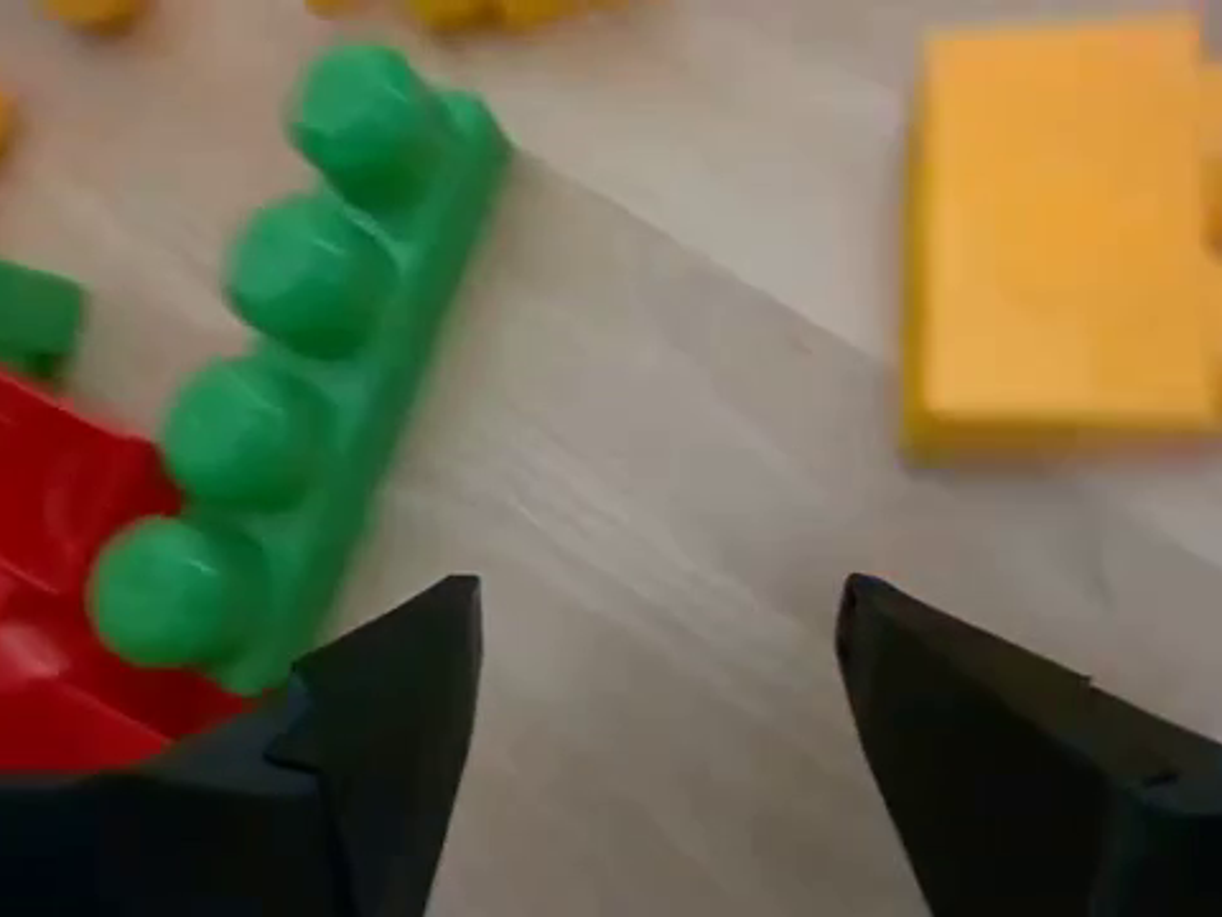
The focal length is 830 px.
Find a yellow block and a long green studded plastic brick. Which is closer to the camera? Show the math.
Yellow block: pixel (1111, 151), depth ≈ 12.2 cm
Long green studded plastic brick: pixel (217, 576), depth ≈ 14.6 cm
Depths: 12.2 < 14.6
Answer: yellow block
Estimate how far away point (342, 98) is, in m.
0.152
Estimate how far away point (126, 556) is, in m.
0.147
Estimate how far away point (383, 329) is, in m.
0.159
